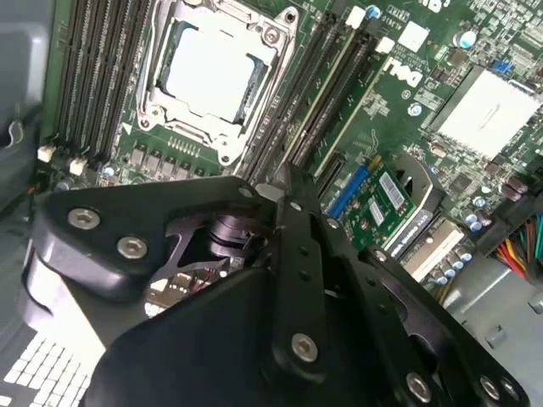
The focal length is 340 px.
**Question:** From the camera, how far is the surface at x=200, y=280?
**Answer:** approx. 270 millimeters

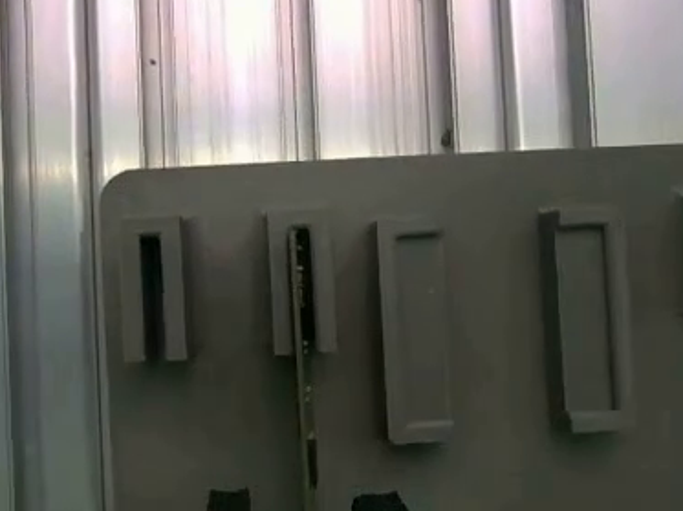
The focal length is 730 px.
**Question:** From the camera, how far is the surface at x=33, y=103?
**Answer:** approx. 198 millimeters

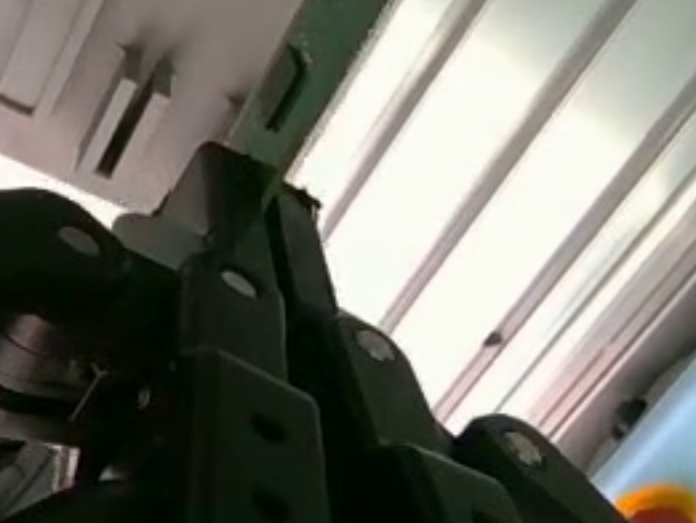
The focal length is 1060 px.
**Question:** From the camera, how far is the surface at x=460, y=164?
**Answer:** approx. 355 millimeters

